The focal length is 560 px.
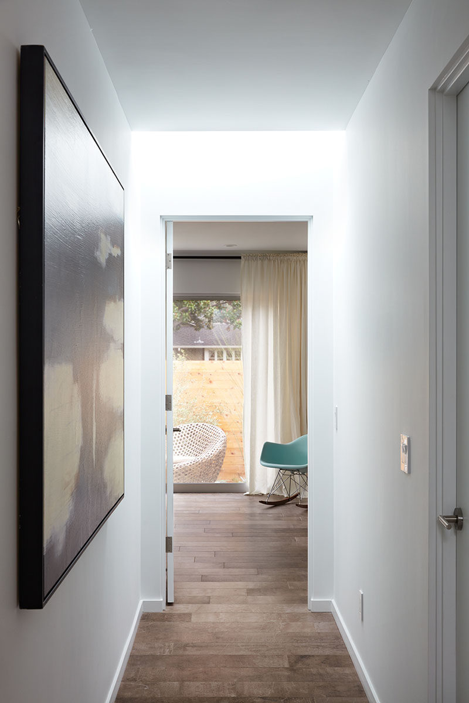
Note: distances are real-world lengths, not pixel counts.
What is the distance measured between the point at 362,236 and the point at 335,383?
925 millimetres

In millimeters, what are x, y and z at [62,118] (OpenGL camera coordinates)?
(-440, 595, -1423)

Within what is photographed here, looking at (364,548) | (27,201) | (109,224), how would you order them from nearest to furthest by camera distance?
(27,201), (109,224), (364,548)

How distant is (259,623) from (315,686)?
24.4 inches

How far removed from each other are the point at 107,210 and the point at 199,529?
11.2ft

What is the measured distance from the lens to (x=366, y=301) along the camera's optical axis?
2416mm

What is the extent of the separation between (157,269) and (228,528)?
2.60 m

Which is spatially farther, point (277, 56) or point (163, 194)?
point (163, 194)

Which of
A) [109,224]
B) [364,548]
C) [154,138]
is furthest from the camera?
[154,138]

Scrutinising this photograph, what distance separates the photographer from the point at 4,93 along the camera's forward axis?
1.16 metres

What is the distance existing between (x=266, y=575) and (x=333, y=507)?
34.5 inches

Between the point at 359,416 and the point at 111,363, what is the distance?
1148 mm

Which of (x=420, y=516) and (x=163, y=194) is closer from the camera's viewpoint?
(x=420, y=516)

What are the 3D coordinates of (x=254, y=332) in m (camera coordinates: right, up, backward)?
(0.22, 0.21, -6.14)

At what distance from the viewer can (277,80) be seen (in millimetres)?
2322

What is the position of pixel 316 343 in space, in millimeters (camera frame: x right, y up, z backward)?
(461, 45, -3143)

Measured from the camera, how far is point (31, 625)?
132cm

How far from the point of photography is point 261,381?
20.0ft

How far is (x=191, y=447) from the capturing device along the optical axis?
6.37m

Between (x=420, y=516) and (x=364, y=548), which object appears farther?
(x=364, y=548)

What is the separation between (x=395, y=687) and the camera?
1962 millimetres

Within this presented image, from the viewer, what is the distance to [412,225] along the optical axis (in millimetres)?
1767

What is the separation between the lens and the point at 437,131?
5.29 ft
